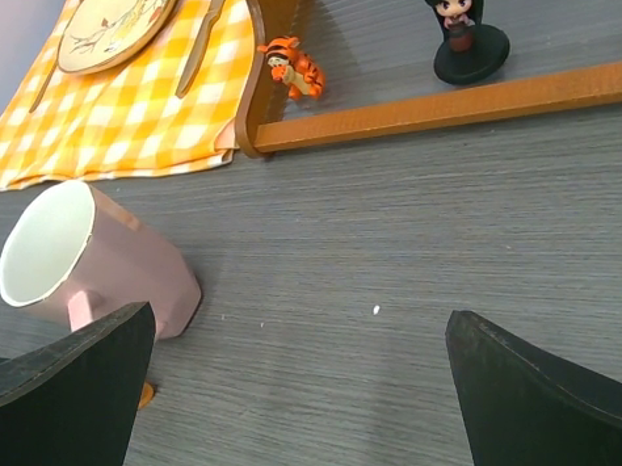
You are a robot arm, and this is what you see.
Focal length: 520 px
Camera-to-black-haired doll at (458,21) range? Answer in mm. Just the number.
317
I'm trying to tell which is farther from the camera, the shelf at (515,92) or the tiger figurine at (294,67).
tiger figurine
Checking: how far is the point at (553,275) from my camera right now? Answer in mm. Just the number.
263
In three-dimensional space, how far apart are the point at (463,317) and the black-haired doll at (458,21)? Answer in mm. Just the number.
239
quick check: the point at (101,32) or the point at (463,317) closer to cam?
point at (463,317)
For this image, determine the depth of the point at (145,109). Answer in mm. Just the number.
522
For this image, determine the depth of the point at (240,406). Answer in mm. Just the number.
314
